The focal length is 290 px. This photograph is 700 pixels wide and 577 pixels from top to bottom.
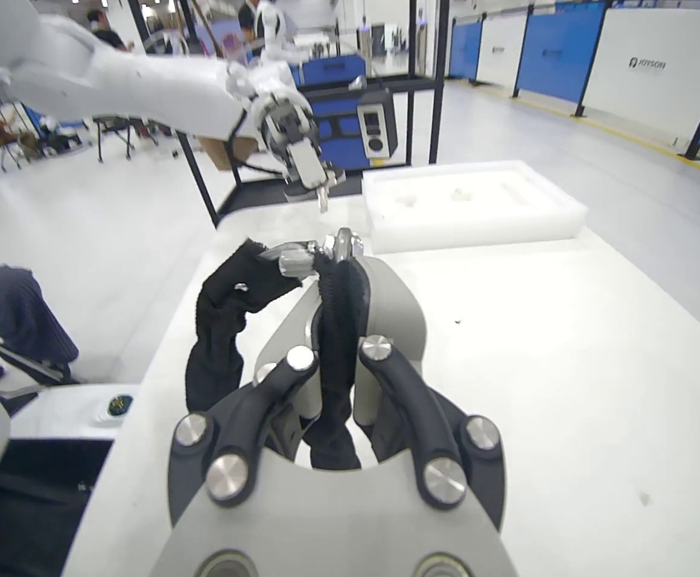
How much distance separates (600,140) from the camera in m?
2.43

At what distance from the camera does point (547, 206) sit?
39.9cm

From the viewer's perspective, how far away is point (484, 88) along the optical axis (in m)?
4.45

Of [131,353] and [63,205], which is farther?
[63,205]

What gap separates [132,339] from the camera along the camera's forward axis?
1123mm

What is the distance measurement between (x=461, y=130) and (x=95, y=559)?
3.42 m

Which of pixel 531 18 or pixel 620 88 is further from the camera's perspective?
pixel 531 18

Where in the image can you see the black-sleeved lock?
[212,334]

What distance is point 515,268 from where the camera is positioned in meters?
0.38

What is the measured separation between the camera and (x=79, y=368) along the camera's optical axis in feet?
3.37

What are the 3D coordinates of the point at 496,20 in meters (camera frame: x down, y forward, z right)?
(-3.634, 3.630, 1.985)

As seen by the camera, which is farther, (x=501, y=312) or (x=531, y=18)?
(x=531, y=18)

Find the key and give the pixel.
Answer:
(323,204)

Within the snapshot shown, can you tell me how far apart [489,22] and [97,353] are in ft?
18.50

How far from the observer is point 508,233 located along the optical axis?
40.5 centimetres

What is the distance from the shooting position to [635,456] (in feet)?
0.68

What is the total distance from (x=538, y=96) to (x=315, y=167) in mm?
4793

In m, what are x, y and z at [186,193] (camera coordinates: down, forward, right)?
(-0.739, 2.195, -1.298)

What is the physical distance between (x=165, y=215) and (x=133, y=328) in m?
1.08
